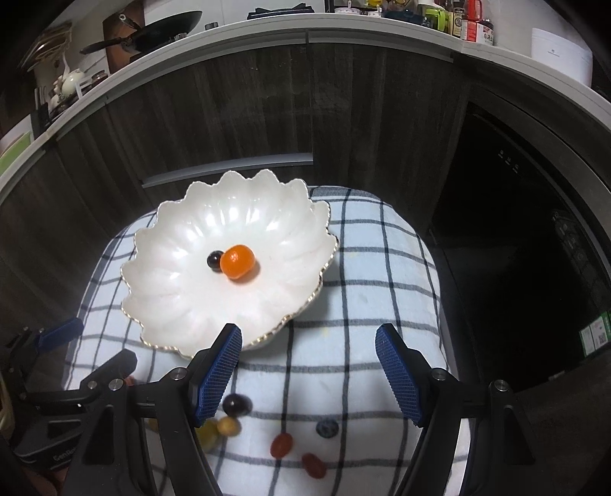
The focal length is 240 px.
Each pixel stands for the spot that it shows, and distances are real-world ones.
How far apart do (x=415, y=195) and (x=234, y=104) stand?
59.6cm

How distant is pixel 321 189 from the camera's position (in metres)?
0.39

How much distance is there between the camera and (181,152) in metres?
0.55

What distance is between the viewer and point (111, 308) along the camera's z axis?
0.27 meters

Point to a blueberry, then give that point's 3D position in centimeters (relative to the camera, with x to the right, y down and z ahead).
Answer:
(327, 428), at (1.7, 15.2, 17.6)

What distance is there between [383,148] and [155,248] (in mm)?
585

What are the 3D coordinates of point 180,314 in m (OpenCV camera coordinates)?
(-0.163, 0.066, 0.262)

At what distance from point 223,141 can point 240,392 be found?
59.0 cm

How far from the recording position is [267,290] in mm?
283

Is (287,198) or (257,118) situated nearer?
(287,198)

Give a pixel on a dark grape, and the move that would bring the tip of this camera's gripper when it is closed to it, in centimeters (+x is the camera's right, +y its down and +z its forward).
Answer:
(235, 405), offset (-7.1, 10.0, 5.9)

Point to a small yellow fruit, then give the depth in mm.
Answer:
(228,425), 177 mm

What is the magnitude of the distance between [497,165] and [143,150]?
0.93 meters

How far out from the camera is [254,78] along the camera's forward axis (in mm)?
408

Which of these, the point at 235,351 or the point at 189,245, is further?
the point at 189,245

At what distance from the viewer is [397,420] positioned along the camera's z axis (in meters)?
0.18

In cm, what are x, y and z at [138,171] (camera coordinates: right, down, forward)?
(-55.6, -29.8, 57.8)

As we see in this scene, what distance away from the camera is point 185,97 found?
0.42 metres

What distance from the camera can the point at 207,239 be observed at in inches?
13.45

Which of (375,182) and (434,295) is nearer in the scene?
(434,295)
